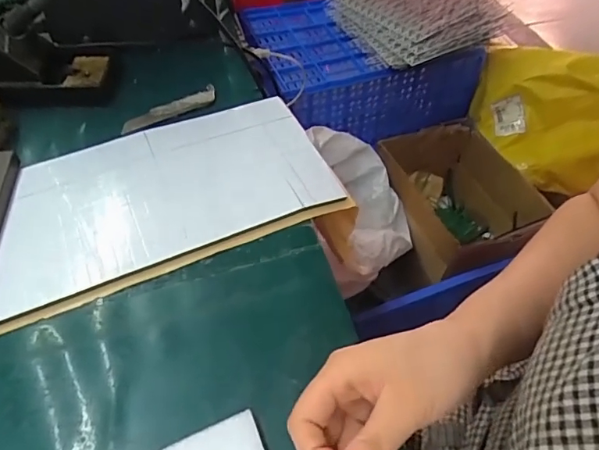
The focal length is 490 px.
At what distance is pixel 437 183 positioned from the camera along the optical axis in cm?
126.1

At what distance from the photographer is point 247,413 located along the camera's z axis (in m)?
0.315

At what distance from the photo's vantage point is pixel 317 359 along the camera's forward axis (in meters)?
0.344

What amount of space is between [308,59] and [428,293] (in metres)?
0.590

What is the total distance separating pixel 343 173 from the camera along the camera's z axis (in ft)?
3.345

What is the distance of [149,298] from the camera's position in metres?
0.375

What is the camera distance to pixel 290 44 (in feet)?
3.702

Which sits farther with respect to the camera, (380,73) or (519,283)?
(380,73)

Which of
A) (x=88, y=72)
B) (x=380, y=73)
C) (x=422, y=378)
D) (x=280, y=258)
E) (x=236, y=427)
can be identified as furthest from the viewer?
(x=380, y=73)

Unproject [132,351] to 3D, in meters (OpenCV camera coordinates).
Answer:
(-0.115, 0.086, 0.351)

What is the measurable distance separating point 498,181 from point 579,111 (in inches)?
10.94

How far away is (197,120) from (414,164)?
0.849 metres

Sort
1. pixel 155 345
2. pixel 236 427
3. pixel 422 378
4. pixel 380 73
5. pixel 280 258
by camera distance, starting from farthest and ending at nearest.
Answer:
pixel 380 73
pixel 280 258
pixel 155 345
pixel 236 427
pixel 422 378

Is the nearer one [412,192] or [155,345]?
[155,345]

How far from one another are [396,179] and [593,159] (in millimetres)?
464

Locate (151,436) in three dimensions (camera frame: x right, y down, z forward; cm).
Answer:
(-9.1, 12.9, 31.8)

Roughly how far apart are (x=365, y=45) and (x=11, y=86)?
2.680 feet

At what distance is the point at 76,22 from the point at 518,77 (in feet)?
3.186

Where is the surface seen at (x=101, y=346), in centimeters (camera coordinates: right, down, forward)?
(-13.6, 8.3, 35.1)

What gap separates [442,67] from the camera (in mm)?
1142

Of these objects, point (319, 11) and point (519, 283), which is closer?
point (519, 283)

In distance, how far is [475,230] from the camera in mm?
1263

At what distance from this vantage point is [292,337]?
0.351 metres
